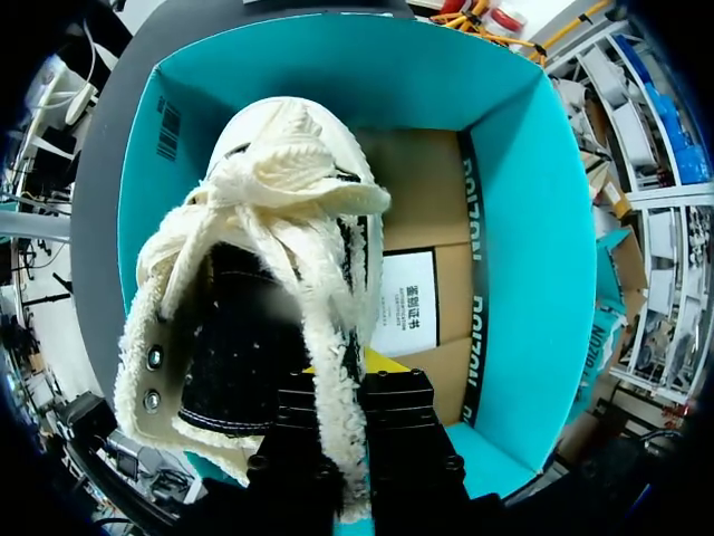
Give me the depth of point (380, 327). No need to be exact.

By my estimate, point (380, 327) is 0.24 m from the camera.

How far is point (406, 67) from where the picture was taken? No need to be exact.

The photo places point (406, 67) at a depth of 0.13 m.

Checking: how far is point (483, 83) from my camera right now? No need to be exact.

The distance between the camera and point (483, 83) comes out to 0.13 m.

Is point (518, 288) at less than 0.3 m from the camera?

yes

